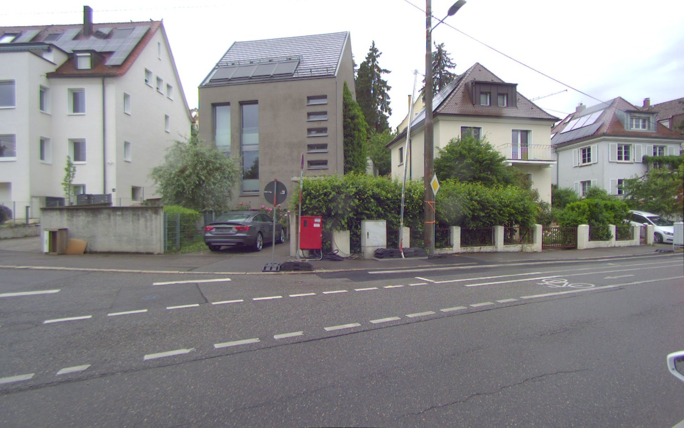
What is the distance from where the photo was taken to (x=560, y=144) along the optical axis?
35090mm

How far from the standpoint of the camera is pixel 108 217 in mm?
11638

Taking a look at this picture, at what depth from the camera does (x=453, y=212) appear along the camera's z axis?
45.1 ft

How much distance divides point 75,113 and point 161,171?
12043mm

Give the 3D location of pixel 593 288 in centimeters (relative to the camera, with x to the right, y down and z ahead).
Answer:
(528, 145, 744)

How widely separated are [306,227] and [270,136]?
975 cm

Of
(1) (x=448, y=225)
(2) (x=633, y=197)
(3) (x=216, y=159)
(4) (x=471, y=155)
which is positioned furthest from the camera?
(2) (x=633, y=197)

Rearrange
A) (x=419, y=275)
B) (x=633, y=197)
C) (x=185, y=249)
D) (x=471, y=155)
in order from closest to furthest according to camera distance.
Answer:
(x=419, y=275)
(x=185, y=249)
(x=471, y=155)
(x=633, y=197)

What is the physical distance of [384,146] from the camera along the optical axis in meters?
40.5

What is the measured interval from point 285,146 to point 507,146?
1569 cm

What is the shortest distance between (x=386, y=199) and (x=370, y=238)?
1547 mm

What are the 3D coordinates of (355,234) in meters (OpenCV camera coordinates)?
(0.43, 0.67, 13.48)

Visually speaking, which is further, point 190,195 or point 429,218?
point 190,195

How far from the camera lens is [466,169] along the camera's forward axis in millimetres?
18221

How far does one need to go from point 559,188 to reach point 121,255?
113 ft

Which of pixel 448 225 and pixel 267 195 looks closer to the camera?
pixel 267 195

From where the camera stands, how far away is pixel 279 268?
28.7 feet

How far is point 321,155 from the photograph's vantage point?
1844 centimetres

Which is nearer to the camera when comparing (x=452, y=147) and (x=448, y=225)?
(x=448, y=225)

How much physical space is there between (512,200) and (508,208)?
321mm

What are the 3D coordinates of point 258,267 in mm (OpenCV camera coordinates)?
(-2145, 1222, 8737)

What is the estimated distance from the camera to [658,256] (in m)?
13.7

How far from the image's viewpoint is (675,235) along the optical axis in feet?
59.9
